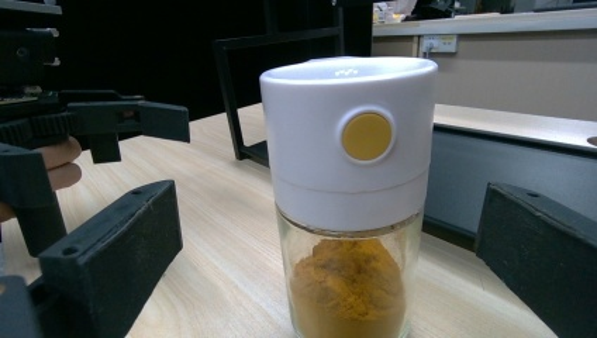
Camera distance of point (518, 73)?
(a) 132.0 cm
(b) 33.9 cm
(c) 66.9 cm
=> a
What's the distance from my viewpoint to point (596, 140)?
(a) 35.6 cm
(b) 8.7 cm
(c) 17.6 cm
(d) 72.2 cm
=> a
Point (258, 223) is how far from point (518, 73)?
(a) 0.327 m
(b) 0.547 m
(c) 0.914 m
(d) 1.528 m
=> d
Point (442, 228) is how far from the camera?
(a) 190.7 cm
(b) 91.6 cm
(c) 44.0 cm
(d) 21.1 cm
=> d
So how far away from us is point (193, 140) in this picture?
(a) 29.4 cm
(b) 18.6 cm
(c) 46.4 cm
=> c
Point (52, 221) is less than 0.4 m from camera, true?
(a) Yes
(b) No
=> a
